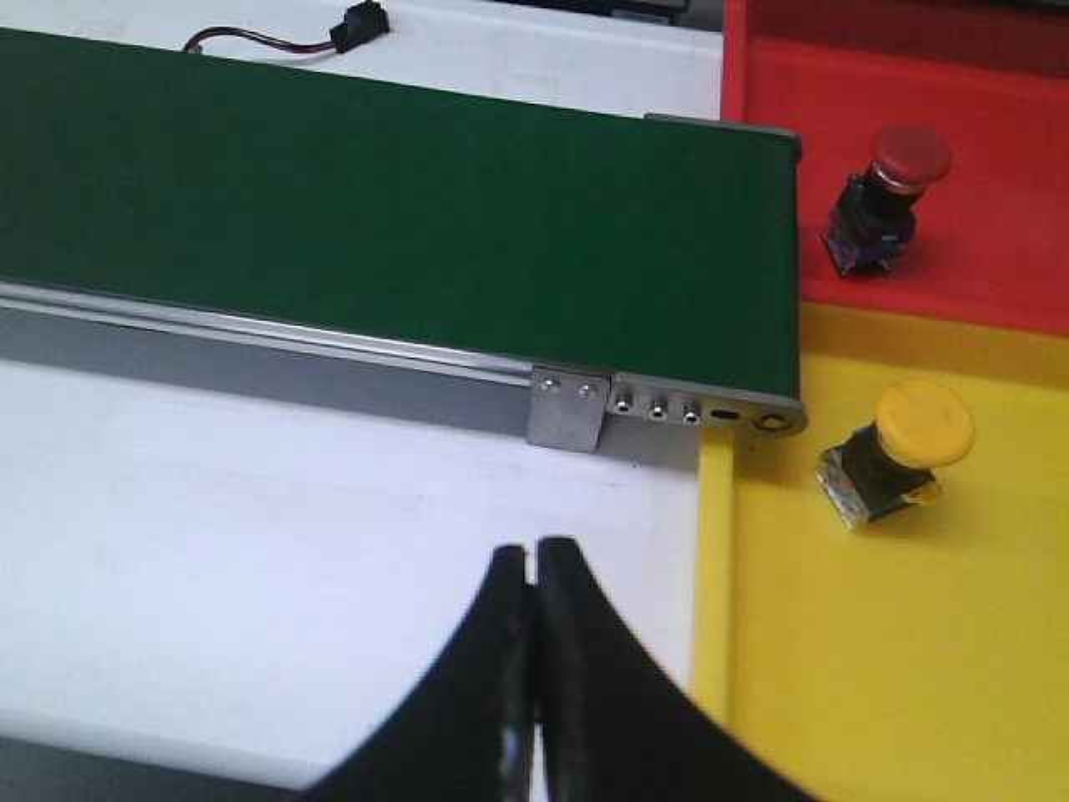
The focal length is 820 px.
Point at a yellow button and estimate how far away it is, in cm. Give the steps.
Location: (926, 426)
Opposite edges: (876, 423), (972, 423)
Size in pixels = 972 − 876 = 96 px
True size ≈ 3.7 cm
Distance from the camera = focal length × true size ÷ size in pixels = 820 × 3.7 ÷ 96 = 31.6 cm
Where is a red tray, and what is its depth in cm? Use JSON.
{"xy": [832, 71], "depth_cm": 53.9}
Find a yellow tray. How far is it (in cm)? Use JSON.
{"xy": [886, 659], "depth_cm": 35.0}
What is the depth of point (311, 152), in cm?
39.0
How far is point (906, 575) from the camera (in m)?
0.37
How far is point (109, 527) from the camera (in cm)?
36.9
